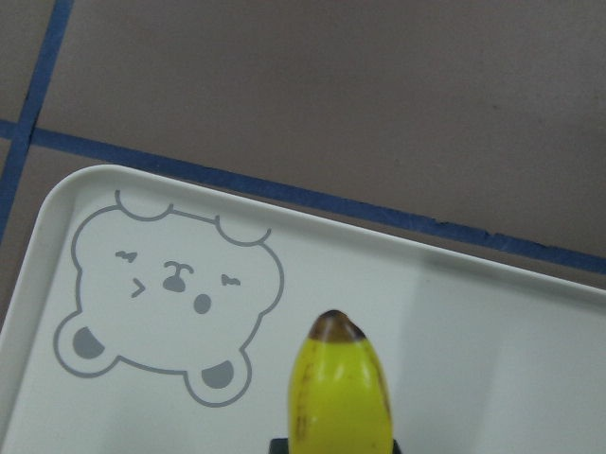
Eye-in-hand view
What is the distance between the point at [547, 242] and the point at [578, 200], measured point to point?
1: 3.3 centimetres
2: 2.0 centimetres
1
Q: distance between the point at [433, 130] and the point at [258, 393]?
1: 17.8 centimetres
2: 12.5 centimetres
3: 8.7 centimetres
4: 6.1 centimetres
1
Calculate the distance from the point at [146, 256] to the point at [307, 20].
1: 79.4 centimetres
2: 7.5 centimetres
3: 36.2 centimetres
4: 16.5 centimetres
4
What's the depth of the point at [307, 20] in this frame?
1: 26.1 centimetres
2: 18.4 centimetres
1
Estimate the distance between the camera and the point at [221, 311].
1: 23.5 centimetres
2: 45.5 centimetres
1
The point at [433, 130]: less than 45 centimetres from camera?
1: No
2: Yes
2
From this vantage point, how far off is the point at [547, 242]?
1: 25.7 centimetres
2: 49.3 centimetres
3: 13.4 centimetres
1
